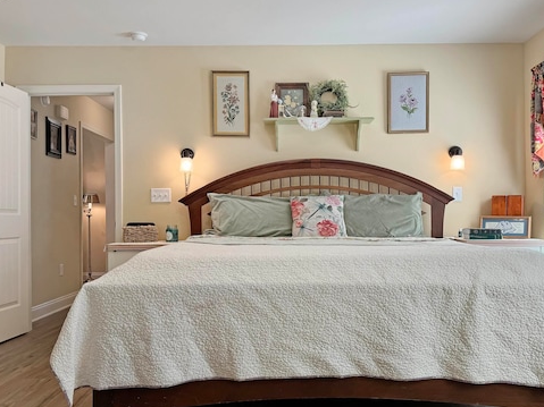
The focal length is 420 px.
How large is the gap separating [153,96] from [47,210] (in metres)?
1.69

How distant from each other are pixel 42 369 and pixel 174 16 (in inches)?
105

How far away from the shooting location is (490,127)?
3.71 m

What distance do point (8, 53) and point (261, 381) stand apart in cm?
379

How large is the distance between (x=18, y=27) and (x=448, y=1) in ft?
10.8

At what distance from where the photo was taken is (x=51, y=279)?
434 cm

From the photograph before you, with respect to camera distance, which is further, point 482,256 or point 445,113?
point 445,113

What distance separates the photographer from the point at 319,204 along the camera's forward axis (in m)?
3.23

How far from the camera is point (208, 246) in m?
2.34

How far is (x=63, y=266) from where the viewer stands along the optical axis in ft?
14.9

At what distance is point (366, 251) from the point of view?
200 cm

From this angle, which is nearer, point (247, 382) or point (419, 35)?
point (247, 382)

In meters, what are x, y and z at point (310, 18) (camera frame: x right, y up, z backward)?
(0.30, 1.42, -3.27)

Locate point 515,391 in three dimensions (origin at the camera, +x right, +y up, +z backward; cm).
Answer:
(97, -75, -160)

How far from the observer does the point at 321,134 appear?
12.4 feet

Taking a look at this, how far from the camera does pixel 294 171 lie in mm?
3658

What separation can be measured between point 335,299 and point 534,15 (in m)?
2.96

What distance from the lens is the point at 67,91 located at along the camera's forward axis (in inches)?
151

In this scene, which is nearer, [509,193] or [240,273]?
[240,273]

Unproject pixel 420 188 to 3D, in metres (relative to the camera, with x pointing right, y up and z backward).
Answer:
(1.30, 0.13, -3.60)

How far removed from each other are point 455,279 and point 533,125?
2.51 meters
